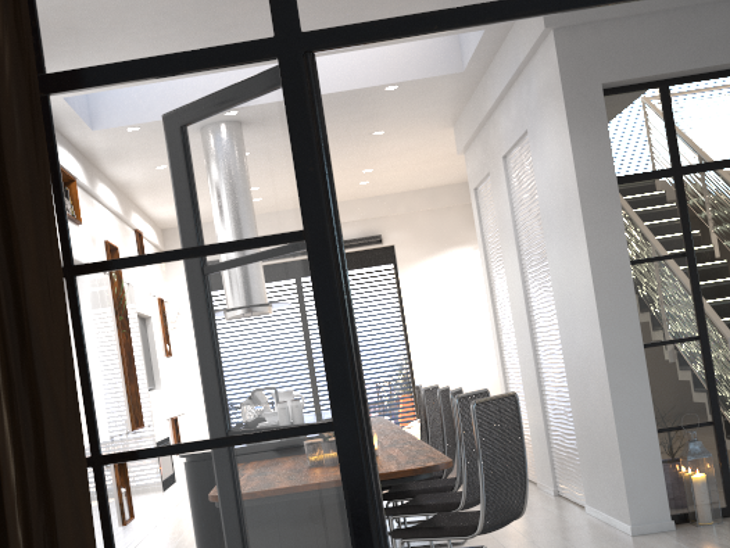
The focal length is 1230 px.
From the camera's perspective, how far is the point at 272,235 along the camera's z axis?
10.8ft

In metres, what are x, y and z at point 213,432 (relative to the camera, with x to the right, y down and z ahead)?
(-0.40, 0.42, 3.24)

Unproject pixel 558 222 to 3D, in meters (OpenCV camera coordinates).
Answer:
(1.26, -0.33, 8.23)

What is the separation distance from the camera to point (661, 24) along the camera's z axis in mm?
7677

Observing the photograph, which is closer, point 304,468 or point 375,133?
point 304,468

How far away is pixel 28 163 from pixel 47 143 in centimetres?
37

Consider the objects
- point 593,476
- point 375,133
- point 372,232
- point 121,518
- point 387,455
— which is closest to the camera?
point 121,518

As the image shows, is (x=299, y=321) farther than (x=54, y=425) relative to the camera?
Yes

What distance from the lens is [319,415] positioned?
325 centimetres

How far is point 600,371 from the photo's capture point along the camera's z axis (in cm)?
767

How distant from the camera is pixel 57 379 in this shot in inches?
112

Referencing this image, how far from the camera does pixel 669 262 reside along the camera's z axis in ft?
25.5

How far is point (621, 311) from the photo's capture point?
753cm

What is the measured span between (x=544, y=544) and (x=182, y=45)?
16.5ft

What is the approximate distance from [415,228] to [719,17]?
845 centimetres

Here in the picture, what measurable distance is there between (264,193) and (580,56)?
474 centimetres

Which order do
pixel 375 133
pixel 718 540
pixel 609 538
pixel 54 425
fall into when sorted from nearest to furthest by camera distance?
pixel 54 425, pixel 718 540, pixel 609 538, pixel 375 133

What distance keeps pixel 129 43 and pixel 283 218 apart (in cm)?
63

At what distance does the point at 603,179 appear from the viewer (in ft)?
24.9

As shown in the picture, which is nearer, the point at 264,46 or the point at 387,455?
the point at 264,46

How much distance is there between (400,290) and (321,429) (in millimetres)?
12792

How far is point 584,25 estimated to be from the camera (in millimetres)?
7658

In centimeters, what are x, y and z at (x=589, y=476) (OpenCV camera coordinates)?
(150, 137, 841)
